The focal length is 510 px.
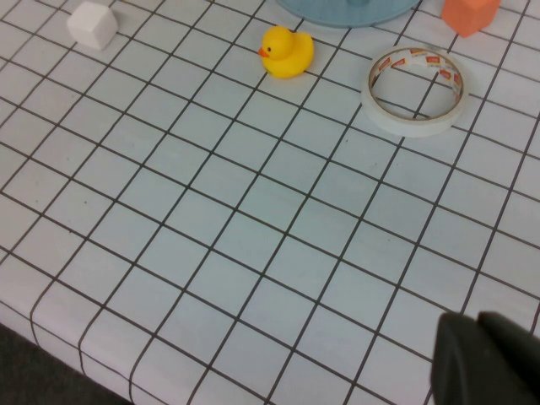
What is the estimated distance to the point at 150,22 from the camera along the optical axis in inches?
21.15

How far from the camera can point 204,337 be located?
1.266 feet

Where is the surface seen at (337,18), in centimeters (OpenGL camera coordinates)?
(7.4, 19.2, -51.7)

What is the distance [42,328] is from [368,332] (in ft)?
0.822

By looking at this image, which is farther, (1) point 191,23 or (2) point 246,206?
(1) point 191,23

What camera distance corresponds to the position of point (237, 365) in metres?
0.376

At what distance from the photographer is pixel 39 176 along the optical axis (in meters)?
0.458

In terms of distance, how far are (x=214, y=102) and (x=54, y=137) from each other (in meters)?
0.152

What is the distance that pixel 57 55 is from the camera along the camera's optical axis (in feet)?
1.719

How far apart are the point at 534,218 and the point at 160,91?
0.350 meters

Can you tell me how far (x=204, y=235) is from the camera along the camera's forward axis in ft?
1.388

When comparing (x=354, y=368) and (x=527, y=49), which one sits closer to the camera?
(x=354, y=368)

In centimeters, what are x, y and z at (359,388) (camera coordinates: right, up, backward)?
(6.8, -12.8, -36.4)

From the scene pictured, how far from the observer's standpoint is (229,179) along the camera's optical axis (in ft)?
1.464

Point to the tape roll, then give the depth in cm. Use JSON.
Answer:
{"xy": [413, 89], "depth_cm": 47.9}

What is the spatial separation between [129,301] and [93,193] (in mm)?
107

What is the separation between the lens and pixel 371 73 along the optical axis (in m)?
0.474

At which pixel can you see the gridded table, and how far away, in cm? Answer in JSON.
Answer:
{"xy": [212, 212], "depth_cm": 43.2}
